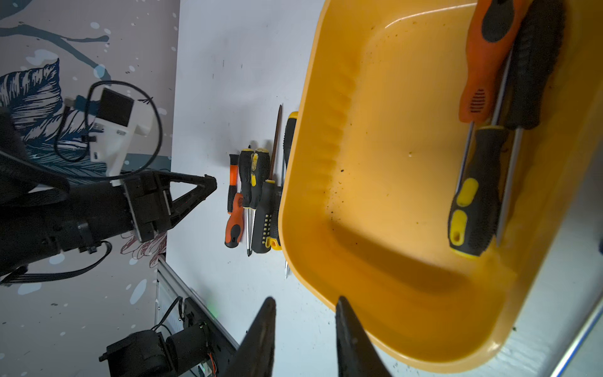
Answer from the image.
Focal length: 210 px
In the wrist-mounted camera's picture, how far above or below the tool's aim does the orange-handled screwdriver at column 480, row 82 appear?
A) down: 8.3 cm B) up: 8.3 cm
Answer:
B
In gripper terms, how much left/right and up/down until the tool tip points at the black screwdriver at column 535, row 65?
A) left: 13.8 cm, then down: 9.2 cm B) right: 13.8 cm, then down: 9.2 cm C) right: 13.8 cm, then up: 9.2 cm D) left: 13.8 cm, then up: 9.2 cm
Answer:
C
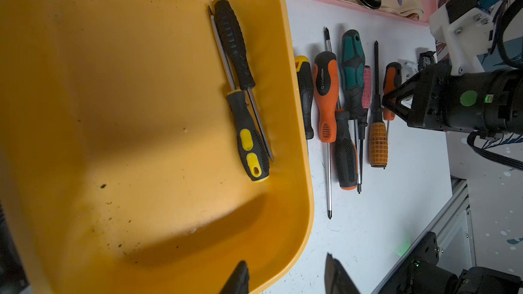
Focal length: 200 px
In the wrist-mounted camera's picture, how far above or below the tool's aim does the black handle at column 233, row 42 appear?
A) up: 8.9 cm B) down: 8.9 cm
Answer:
A
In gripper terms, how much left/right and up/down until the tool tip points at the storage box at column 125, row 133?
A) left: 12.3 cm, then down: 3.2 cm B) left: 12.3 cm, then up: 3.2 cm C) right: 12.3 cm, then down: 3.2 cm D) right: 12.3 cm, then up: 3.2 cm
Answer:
B
